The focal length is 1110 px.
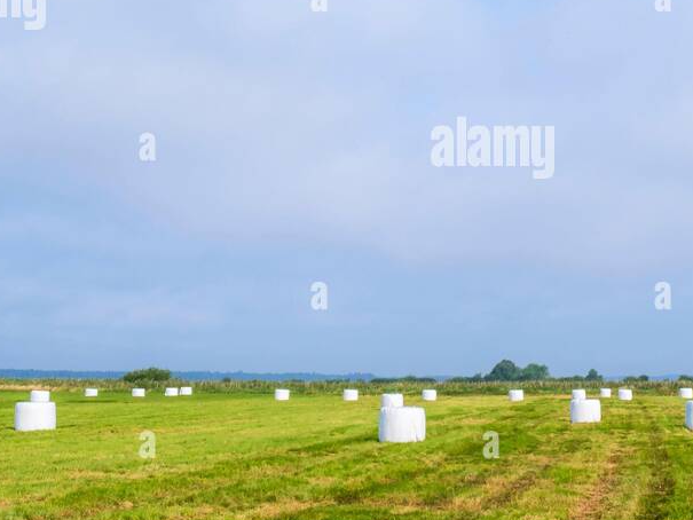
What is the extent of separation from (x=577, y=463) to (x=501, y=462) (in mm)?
2116

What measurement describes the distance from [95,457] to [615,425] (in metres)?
23.7

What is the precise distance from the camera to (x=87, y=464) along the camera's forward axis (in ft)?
97.1

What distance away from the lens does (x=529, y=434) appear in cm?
4107

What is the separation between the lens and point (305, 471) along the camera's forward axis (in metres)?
28.1

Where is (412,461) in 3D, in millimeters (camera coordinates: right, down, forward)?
(1857, 5495, 30818)

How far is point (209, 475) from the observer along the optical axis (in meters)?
27.1

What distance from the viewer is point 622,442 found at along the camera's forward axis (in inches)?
1468

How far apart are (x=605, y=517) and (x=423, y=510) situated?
356 centimetres

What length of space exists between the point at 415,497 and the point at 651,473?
7.15 meters

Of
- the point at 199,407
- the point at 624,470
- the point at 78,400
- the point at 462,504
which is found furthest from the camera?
the point at 78,400

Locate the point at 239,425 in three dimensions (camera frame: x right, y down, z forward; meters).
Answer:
(-4.29, 6.83, 47.52)

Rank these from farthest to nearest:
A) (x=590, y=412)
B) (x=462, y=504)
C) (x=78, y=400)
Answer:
(x=78, y=400) → (x=590, y=412) → (x=462, y=504)

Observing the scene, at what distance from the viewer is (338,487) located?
25329mm

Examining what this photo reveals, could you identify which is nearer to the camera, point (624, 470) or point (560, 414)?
point (624, 470)

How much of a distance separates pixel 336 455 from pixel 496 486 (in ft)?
26.4

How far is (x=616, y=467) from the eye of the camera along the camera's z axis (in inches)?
1139

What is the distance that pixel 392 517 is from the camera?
2119 cm

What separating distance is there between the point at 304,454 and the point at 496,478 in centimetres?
758

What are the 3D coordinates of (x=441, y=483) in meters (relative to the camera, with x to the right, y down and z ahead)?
(2.21, 5.13, 25.75)

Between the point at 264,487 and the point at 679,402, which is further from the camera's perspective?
the point at 679,402

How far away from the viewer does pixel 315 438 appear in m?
38.6
